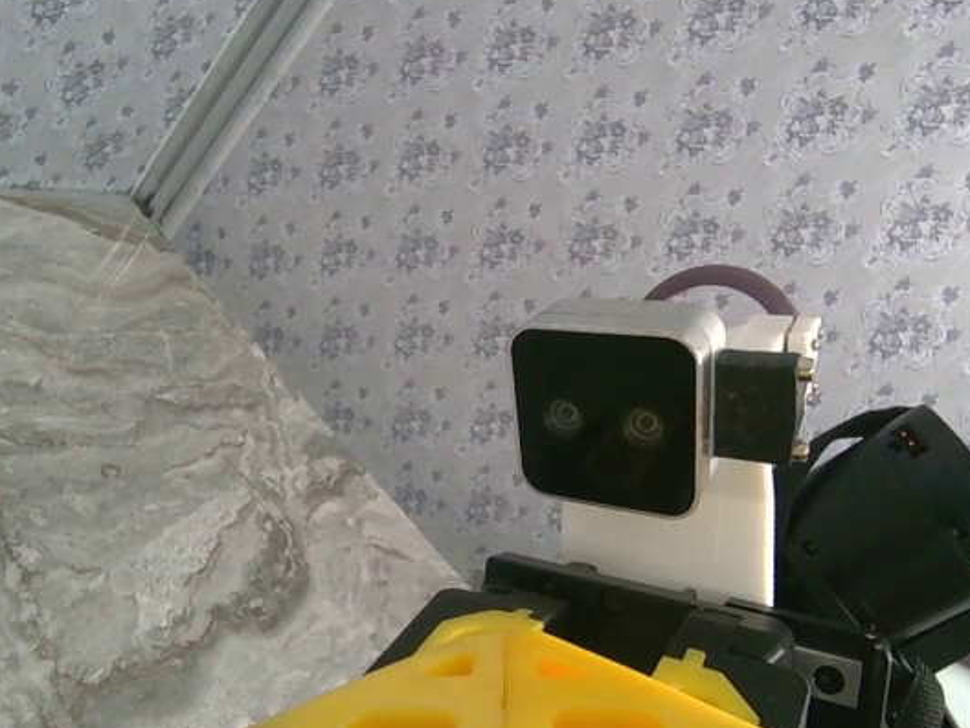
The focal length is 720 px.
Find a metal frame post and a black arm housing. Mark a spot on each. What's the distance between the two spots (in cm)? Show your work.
Metal frame post: pixel (236, 79), depth ≈ 70.4 cm
Black arm housing: pixel (906, 532), depth ≈ 19.9 cm
Gap across the image ≈ 51.0 cm
Depth gap = 70.4 - 19.9 = 50.5 cm
Total distance = √(gap across the image² + depth gap²) = √(51.0² + 50.5²) = 71.8 cm
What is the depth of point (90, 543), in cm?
43.8
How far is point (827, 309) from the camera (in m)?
0.599
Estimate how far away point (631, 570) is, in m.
0.170
